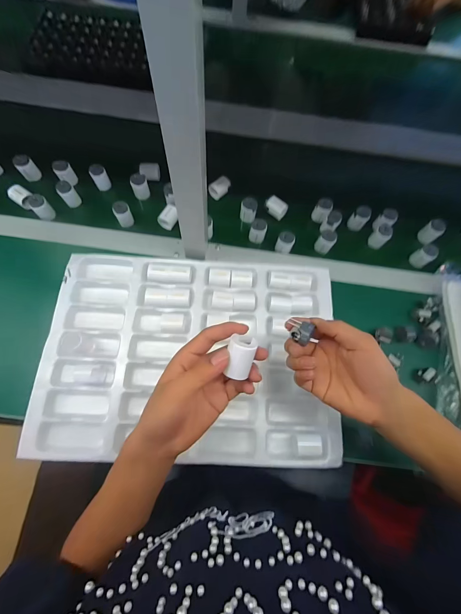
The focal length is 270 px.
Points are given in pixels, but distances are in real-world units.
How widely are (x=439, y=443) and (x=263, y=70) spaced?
103.1cm

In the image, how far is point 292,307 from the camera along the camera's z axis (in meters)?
0.46

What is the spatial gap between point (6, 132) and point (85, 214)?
30.3cm

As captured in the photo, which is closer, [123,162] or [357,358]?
[357,358]

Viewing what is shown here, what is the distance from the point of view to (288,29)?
2.439ft

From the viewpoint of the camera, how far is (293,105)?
2.954ft

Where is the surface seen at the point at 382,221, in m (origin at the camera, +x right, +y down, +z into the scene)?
(0.293, -0.164, 0.525)

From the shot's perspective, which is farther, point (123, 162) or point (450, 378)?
point (123, 162)

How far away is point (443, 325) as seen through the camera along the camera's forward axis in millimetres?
477

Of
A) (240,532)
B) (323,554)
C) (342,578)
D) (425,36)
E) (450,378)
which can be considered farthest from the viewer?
(425,36)

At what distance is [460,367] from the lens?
0.44m

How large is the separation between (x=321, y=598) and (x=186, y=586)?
0.11 m

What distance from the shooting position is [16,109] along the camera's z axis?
66.1 centimetres

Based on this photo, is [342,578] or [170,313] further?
[170,313]

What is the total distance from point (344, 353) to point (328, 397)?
53mm

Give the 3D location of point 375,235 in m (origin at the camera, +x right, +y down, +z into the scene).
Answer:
(0.282, -0.140, 0.531)

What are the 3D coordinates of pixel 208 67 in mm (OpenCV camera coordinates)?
(-71, -783, 893)

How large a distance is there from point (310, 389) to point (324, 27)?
94.5 cm

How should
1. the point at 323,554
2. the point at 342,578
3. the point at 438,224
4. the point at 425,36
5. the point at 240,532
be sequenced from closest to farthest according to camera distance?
the point at 342,578 < the point at 323,554 < the point at 240,532 < the point at 438,224 < the point at 425,36

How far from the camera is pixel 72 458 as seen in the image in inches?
15.04

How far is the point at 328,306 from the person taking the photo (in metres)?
0.47

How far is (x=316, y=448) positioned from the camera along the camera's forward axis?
390 millimetres

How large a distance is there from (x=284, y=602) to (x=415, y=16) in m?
1.18
